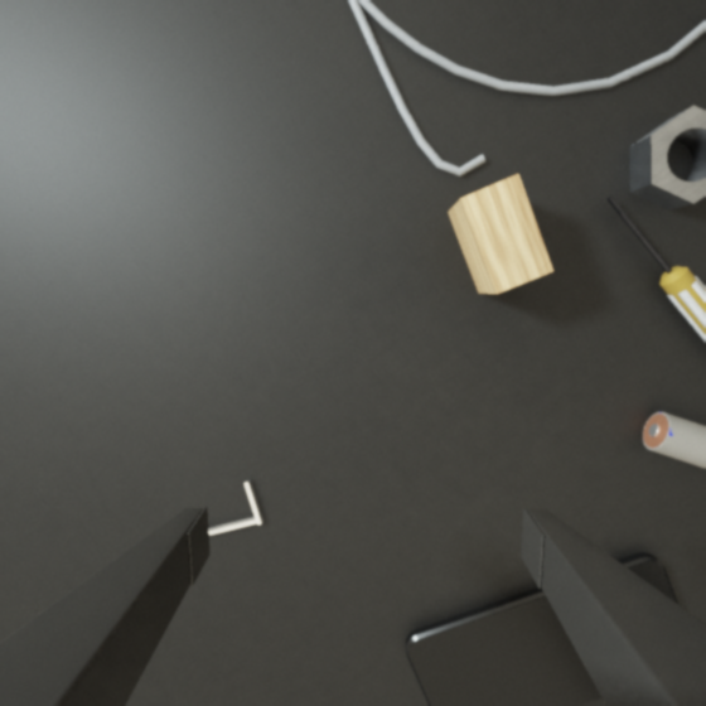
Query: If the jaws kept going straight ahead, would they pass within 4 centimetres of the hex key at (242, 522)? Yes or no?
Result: no
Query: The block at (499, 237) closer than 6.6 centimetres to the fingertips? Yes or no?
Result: no
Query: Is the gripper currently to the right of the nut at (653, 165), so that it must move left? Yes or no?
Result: no
